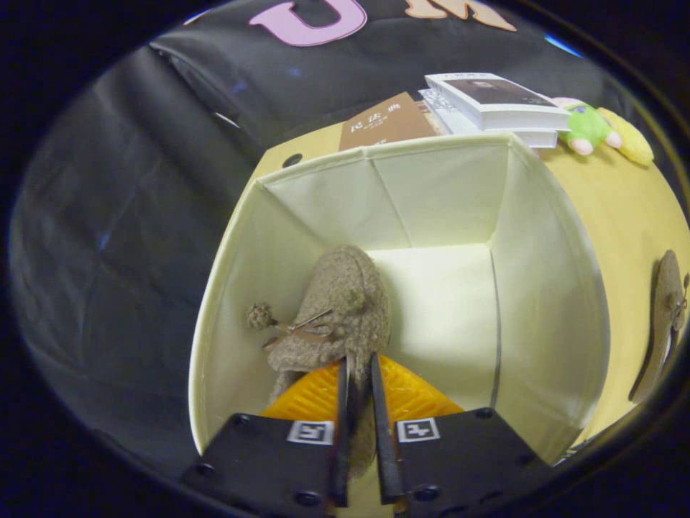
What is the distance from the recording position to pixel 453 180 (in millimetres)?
142

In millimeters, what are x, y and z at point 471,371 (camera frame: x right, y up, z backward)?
(110, -114, -164)

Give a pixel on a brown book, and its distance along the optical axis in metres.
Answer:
(389, 121), 0.330 metres

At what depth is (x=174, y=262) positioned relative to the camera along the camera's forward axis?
508 millimetres

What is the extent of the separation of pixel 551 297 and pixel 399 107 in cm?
42.2

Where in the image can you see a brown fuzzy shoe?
[340, 302]

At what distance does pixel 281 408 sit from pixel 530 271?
15.9 centimetres

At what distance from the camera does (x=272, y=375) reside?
0.510 feet

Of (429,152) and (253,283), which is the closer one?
(429,152)

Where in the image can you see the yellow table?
(612, 209)

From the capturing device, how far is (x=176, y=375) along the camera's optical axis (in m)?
0.431

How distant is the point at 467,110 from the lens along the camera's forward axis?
230mm

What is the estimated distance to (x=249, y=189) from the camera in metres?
0.166

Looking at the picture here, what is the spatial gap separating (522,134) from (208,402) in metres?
0.450

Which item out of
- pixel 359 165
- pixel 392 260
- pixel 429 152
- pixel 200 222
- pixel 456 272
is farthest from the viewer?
pixel 200 222

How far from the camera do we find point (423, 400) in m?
0.077

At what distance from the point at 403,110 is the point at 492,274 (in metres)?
0.342

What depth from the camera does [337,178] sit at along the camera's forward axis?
6.37 inches

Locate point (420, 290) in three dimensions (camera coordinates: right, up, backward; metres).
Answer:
(0.072, -0.034, -0.218)

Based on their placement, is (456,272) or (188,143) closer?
(456,272)

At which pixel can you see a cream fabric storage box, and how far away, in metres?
[541,302], 0.097 metres
